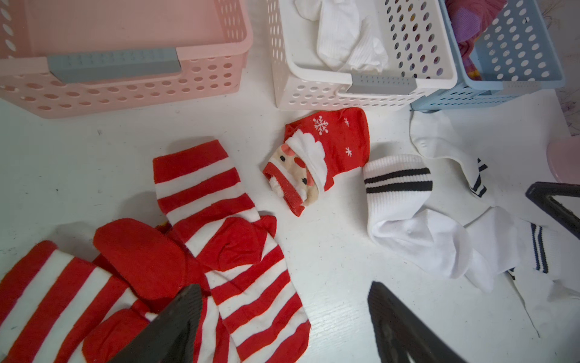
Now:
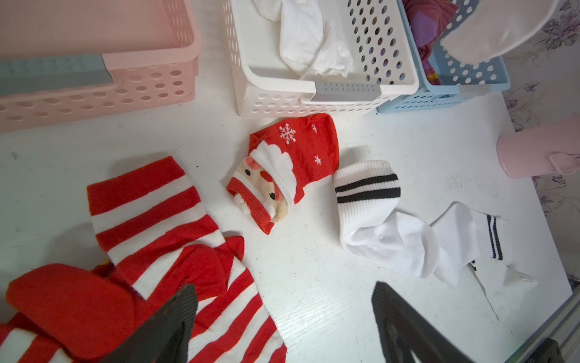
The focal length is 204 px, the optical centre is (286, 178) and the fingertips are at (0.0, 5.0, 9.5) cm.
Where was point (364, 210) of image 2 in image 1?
[394, 201]
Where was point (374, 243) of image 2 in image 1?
[402, 236]
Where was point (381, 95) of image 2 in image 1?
[417, 88]
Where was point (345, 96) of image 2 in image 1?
[380, 89]
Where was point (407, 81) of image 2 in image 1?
[444, 76]
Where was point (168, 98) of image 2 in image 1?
[217, 89]
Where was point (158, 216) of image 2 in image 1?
[205, 190]
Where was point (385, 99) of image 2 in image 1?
[419, 95]
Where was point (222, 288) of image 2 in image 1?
[257, 258]
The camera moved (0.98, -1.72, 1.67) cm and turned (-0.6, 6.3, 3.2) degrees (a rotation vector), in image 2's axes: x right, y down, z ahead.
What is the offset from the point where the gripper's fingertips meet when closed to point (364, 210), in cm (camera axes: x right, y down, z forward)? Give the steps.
Same point in image 1: (394, 201)
Lens distortion: small
With the camera's turn undone = (394, 201) rotated by (0.6, -6.3, -3.2) degrees = (368, 193)
Shift in y = 193 - 210 = -17 px
Pixels from centre = 193 - 178 = 15 px
Depth = (focal length * move down - pixels from centre * move ahead) / shift = (204 * (-1.72) - 15 * 1.67) / (-17) = (-350.88 - 25.05) / (-17) = -375.93 / (-17) = 22.1 cm
Right of the camera ≈ 8.5 cm
Down from the camera ≈ 3.2 cm
Offset = (right, down, depth) - fingertips = (8.5, 3.2, 22.1) - (0.0, 5.0, 9.5) = (8.5, -1.8, 12.6) cm
Between the fingers? no
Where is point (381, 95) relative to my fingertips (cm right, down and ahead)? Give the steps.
Same point in image 1: (417, 88)
Lens distortion: small, but non-square pixels can throw off triangulation
Depth ≈ 21.8 cm
Right of the camera ≈ 10.3 cm
Down from the camera ≈ -8.4 cm
Offset = (right, down, depth) - fingertips = (10.3, -8.4, 21.8) - (0.0, 5.0, 9.5) = (10.3, -13.4, 12.3) cm
Between the fingers? no
